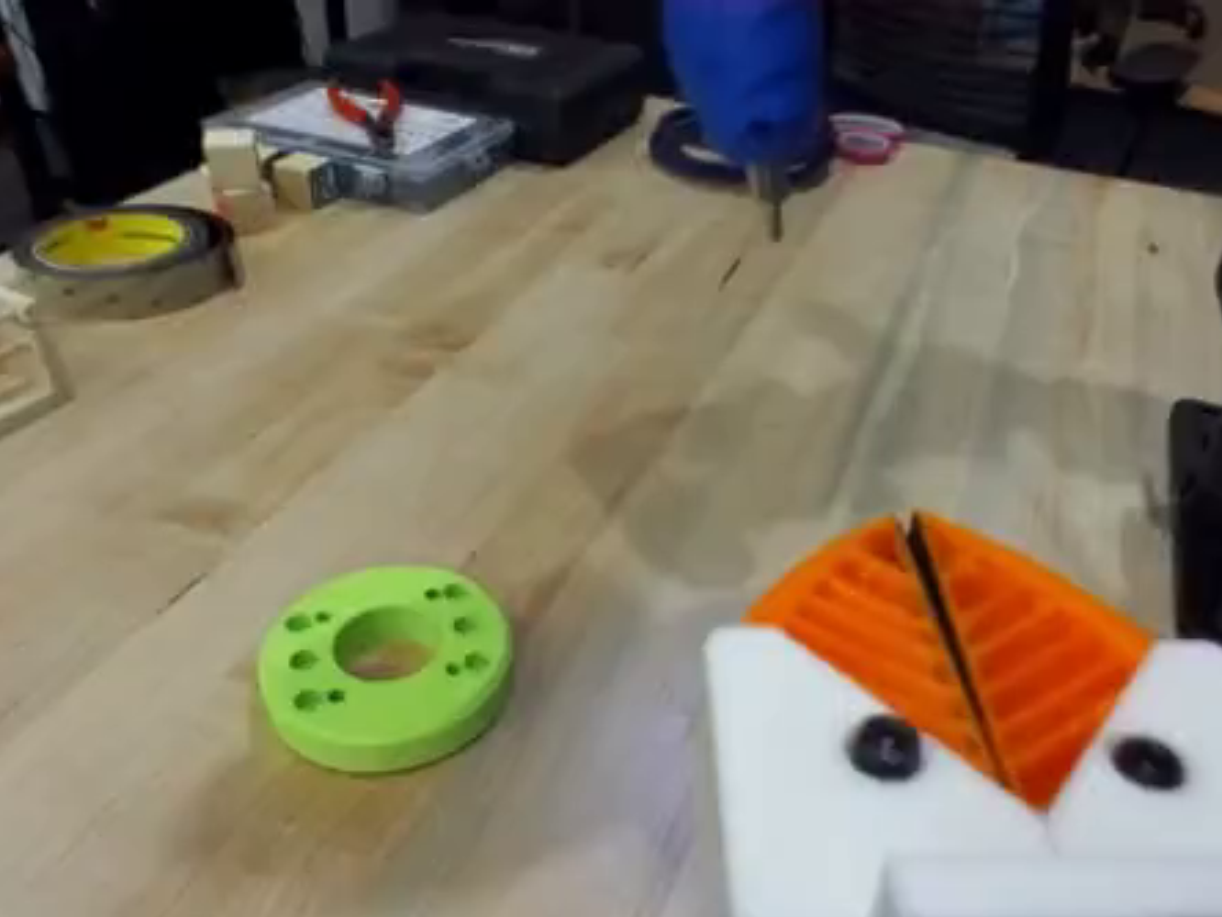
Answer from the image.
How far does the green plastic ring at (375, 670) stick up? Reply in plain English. It's 0.8 inches tall.
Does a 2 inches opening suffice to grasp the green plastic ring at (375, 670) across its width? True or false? False.
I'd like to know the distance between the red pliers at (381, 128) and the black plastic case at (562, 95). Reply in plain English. Straight line: 5.6 inches.
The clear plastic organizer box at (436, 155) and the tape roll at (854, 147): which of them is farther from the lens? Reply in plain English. The tape roll is farther.
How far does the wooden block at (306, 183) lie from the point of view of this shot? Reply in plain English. 27.4 inches, roughly.
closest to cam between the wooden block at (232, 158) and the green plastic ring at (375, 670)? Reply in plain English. The green plastic ring is the nearer one.
